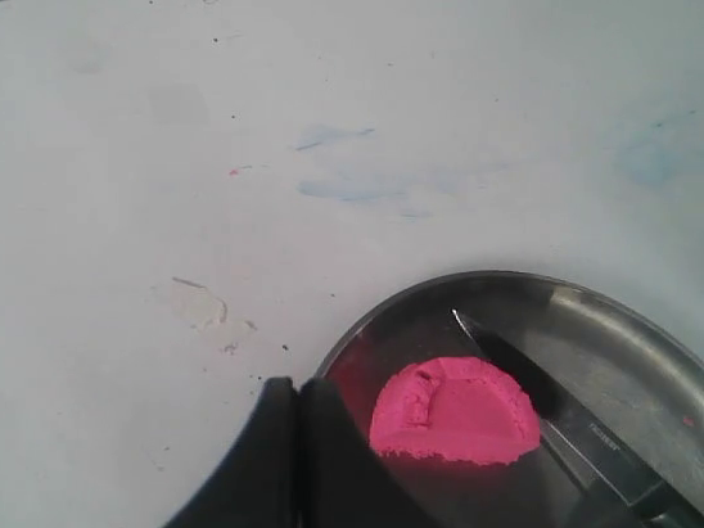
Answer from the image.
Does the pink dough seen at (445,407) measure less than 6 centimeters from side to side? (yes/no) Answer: yes
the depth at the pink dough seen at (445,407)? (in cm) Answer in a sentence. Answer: Along the camera's viewing axis, the pink dough seen at (445,407) is 27.4 centimeters out.
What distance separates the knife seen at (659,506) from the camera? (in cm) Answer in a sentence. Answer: The photo places the knife seen at (659,506) at a depth of 30.6 centimeters.
